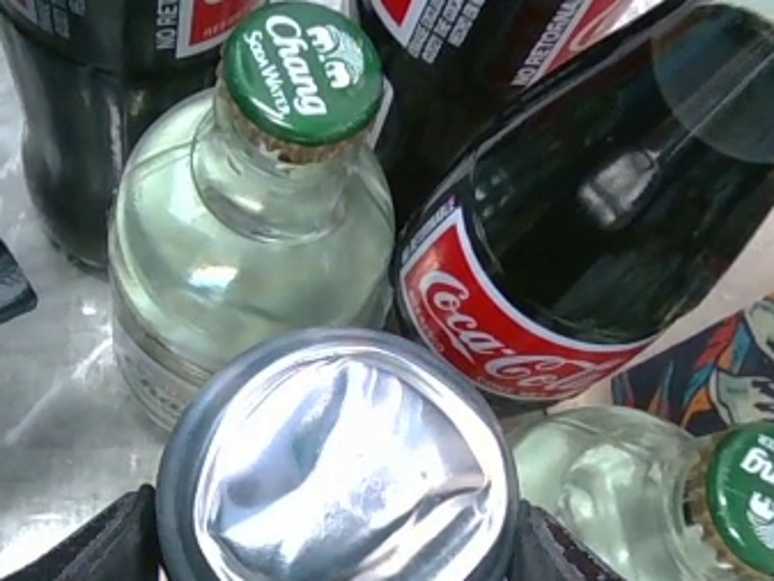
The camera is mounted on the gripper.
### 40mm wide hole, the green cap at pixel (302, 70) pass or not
Yes

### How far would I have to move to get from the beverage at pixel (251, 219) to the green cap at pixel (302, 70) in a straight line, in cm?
~3.4cm

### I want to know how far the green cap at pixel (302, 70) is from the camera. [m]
~0.148m

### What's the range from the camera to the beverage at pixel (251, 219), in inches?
~6.8in

